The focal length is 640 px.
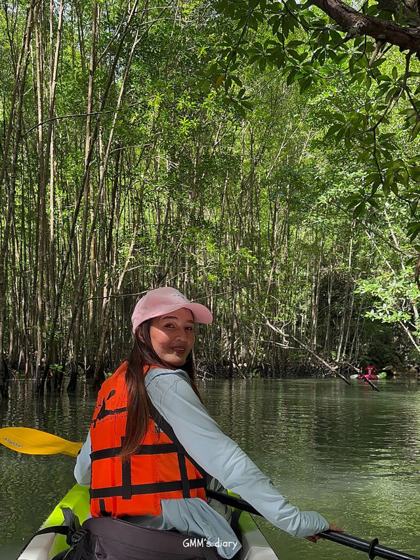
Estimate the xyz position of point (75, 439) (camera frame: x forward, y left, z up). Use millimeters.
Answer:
(5402, 1127, -1339)

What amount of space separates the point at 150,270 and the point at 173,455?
9682mm

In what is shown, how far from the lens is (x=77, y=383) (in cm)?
1157

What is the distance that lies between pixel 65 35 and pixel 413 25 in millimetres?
10086

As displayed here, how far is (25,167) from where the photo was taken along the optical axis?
11.6 metres

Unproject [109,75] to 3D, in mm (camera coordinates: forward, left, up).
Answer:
(7859, 1222, 2492)

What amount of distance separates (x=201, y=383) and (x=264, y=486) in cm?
1164

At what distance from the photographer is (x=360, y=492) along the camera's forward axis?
3.94 metres

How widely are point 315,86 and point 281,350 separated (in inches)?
303

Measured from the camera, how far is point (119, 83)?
35.7 feet

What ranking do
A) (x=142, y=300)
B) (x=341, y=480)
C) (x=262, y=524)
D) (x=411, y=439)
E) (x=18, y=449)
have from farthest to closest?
(x=411, y=439)
(x=341, y=480)
(x=262, y=524)
(x=18, y=449)
(x=142, y=300)

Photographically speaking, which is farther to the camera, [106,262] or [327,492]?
[106,262]

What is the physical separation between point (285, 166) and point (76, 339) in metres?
6.18

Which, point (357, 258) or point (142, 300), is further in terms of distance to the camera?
point (357, 258)

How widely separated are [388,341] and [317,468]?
636 inches

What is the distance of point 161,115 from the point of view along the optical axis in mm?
9023

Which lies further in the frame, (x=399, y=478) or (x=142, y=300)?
(x=399, y=478)

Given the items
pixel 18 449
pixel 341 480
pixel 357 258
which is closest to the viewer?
pixel 18 449

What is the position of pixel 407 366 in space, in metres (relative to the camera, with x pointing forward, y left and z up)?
(19.39, -5.96, -2.59)

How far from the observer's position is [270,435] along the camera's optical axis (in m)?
6.05

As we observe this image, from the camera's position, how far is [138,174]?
9672 millimetres

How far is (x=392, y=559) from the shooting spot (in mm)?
1716

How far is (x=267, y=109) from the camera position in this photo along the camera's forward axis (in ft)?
46.9
